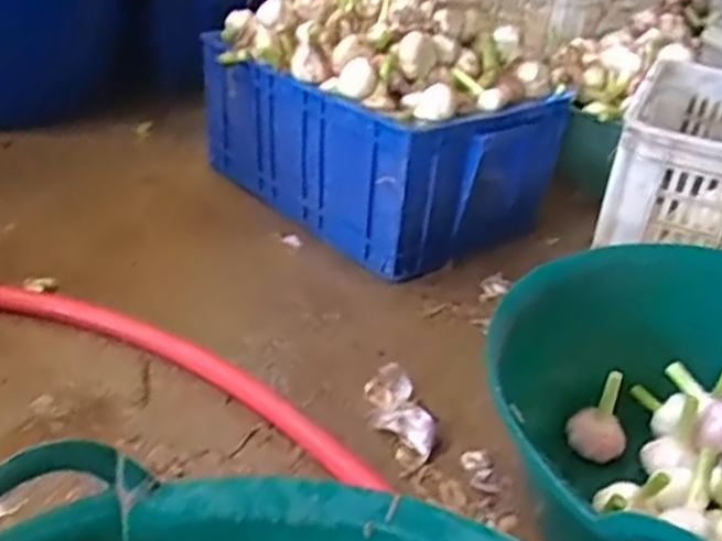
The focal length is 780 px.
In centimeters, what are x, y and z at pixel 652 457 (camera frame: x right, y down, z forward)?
(29.9, 19.3, 80.5)

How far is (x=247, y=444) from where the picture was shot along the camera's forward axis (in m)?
0.81

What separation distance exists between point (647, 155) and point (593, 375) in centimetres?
26.4

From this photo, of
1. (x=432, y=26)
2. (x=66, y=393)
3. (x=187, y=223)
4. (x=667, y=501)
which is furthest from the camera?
(x=187, y=223)

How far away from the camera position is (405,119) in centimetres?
103.0

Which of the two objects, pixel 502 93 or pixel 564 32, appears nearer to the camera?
pixel 502 93

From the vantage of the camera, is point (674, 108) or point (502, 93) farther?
point (674, 108)

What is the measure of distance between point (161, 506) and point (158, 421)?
1.114 ft

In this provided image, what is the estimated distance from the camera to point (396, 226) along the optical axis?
111.3 centimetres

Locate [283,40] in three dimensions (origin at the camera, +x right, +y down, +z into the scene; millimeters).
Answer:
(-123, -366, 1239)

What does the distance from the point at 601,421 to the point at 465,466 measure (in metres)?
0.15

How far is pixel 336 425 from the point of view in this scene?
2.774 feet

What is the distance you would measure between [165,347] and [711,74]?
83.3 cm

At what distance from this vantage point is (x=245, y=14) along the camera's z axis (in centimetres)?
128.2

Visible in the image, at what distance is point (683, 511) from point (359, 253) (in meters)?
0.61

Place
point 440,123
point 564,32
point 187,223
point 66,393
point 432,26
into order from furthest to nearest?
point 564,32 → point 187,223 → point 432,26 → point 440,123 → point 66,393

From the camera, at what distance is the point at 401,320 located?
105.4cm

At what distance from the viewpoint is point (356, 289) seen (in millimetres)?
1100

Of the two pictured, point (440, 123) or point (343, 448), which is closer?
point (343, 448)

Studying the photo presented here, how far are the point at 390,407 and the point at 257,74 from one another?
59.9 centimetres

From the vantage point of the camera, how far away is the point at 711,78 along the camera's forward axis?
1.12 m

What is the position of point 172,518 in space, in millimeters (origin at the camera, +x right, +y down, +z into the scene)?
(-123, 161, 508)

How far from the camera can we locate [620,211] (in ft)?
3.27
